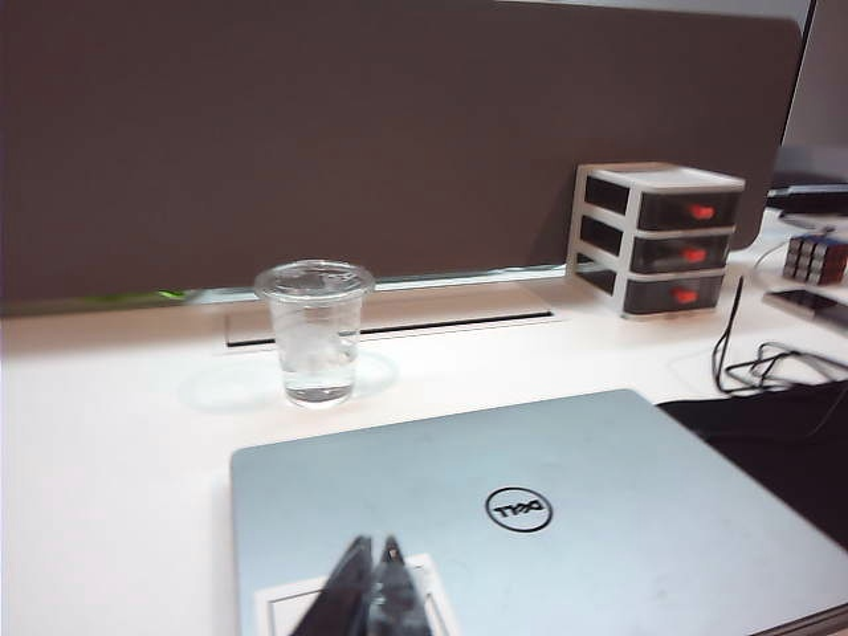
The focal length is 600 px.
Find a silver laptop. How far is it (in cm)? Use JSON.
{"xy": [570, 516], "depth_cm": 35.5}
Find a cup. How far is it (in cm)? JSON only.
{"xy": [313, 297], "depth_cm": 45.7}
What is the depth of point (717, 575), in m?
0.318
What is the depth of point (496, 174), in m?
0.750
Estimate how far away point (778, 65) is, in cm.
81.2
